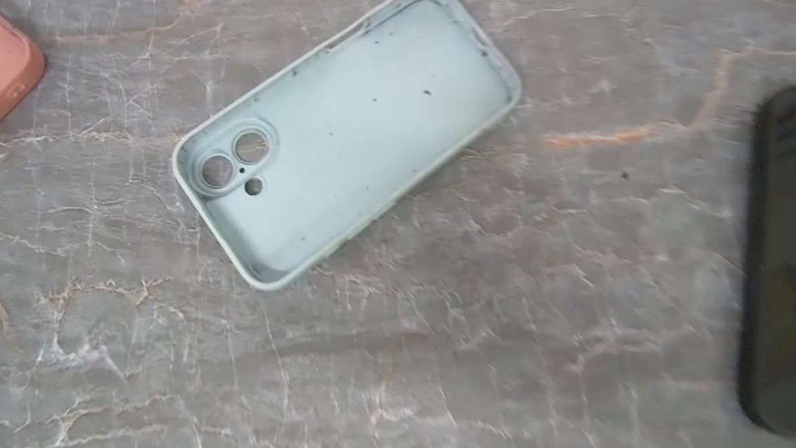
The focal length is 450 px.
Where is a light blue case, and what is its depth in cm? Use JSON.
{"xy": [309, 155], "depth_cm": 20.5}
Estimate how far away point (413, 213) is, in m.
0.203
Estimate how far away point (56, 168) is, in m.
0.199
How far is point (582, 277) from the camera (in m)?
0.200
